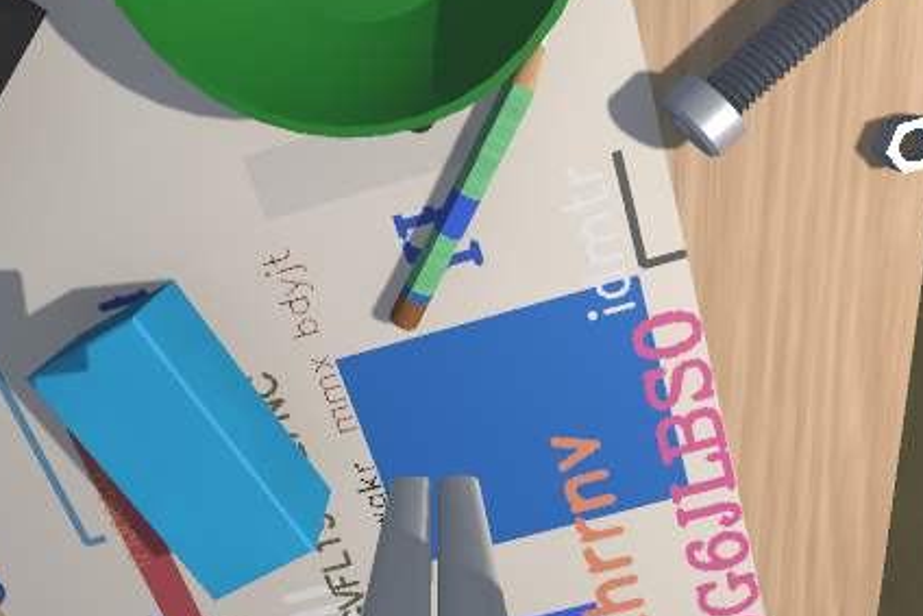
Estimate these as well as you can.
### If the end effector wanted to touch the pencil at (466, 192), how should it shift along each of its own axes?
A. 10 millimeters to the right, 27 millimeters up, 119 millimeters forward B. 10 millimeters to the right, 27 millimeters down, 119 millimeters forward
A.

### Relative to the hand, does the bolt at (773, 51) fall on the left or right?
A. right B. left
A.

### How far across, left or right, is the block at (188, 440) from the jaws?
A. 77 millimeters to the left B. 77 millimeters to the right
A.

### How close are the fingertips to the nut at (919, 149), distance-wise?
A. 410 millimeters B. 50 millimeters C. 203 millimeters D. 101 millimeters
C.

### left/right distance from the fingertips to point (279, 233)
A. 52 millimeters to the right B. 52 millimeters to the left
B.

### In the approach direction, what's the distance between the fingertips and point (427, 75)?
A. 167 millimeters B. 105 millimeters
B.

